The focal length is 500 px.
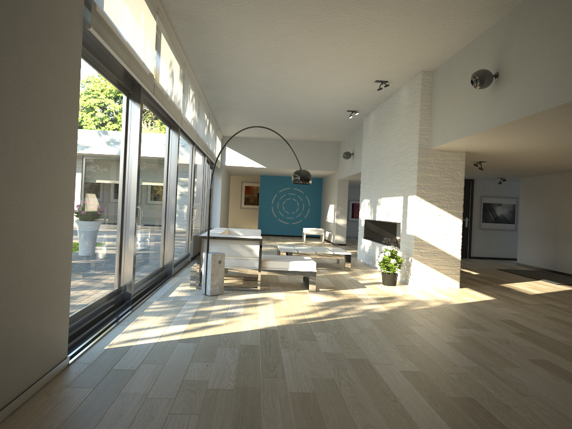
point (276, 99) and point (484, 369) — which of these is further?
point (276, 99)

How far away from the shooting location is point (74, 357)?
3.15m

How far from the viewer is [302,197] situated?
18095 mm

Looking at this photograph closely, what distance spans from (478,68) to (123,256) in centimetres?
432

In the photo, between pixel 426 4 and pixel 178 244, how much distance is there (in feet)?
15.8

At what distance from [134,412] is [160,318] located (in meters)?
2.02

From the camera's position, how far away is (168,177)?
682cm

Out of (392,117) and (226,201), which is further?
(226,201)

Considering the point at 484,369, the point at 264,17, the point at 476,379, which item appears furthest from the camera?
the point at 264,17

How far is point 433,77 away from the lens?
22.8ft

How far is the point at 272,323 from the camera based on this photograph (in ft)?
14.4

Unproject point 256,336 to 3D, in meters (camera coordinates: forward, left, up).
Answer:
(3.91, 0.23, -1.01)

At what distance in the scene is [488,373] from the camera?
10.7 feet

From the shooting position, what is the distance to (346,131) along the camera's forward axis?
12.6 meters

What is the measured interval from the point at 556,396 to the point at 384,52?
15.0 feet

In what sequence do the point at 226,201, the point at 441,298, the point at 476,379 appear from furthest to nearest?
the point at 226,201 > the point at 441,298 > the point at 476,379

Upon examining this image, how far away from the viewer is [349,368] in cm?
321

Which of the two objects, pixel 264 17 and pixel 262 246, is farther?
pixel 262 246

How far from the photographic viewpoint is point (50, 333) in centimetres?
275

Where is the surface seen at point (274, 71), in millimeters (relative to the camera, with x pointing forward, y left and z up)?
(7355, 170, 2033)

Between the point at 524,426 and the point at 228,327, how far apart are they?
2.38 meters

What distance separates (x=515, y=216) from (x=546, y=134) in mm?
7472

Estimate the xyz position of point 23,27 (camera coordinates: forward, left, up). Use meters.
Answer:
(2.27, 1.21, 0.83)
